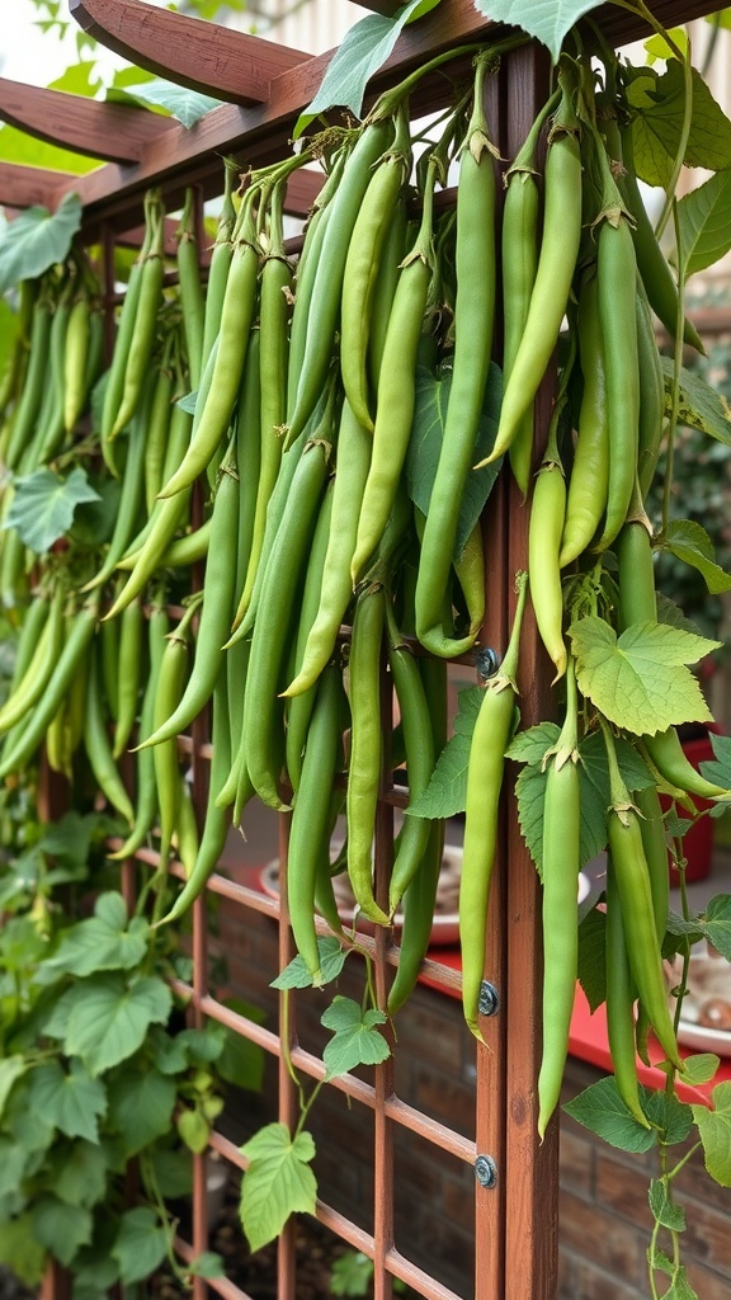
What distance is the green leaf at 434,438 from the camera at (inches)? 24.0 inches.
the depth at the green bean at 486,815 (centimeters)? 60.3 centimeters.
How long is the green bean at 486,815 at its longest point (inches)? 6.7 inches.
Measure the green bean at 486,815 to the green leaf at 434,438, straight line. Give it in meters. 0.143 meters.
